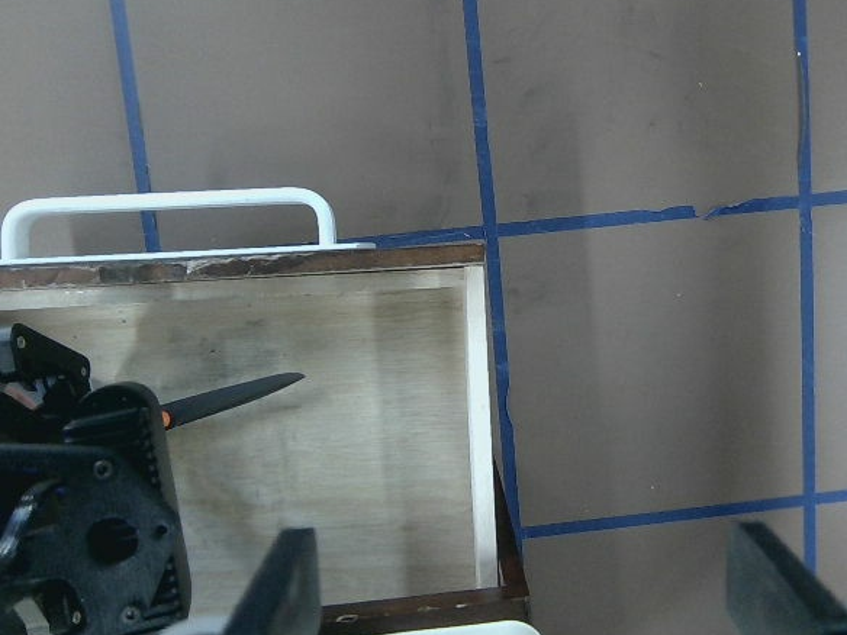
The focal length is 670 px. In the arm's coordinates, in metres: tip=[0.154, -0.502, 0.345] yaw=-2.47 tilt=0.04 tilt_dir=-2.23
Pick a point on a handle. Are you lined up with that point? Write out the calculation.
Handle: pixel (21, 218)
Going straight down, the gripper lands at: (476, 371)
Gap right in the picture: about -0.230 m
Gap up in the picture: about 0.084 m
Picture right, in the arm's axes = (cos(yaw), sin(yaw)) = (cos(-2.47), sin(-2.47)) = (-0.783, -0.622)
Picture up, in the arm's axes = (-sin(yaw), cos(yaw)) = (0.622, -0.783)
Move = gap right * picture right + gap up * picture up = -0.230 * (-0.783, -0.622) + 0.084 * (0.622, -0.783) = (0.232, 0.077) m
Target = tip + move = (0.154, -0.502) + (0.232, 0.077) = (0.386, -0.425) m
Distance to move = sqrt(0.232^2 + 0.077^2) = 0.244 m
Lined up (within 0.02 m)? 0.244 >= 0.02, so no
